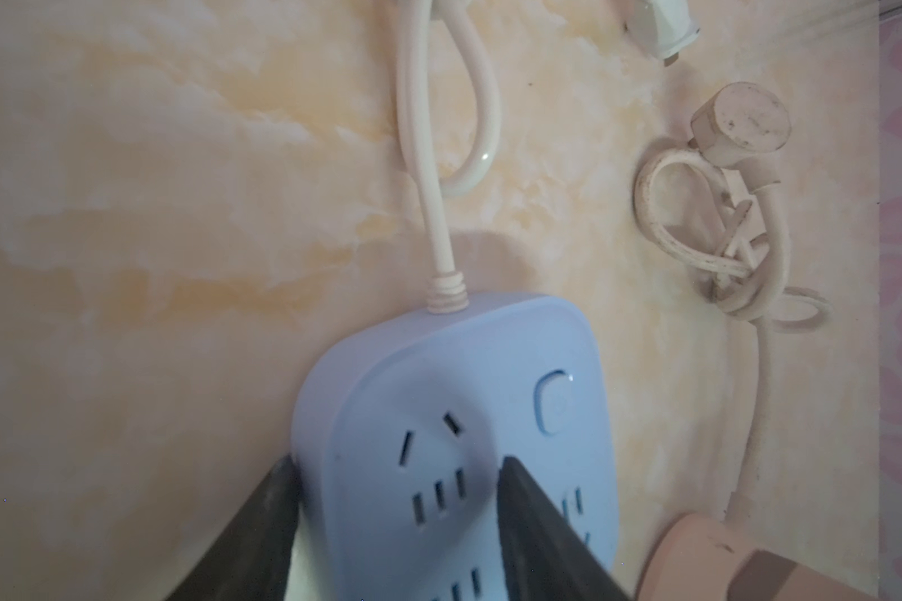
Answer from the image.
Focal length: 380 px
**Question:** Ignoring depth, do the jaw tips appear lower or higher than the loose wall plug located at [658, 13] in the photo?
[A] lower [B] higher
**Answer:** A

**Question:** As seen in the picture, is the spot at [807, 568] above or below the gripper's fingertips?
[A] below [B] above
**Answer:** A

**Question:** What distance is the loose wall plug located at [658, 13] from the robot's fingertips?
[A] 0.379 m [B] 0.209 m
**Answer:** B

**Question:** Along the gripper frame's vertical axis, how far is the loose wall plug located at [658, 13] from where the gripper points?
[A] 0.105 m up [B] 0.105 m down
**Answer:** A

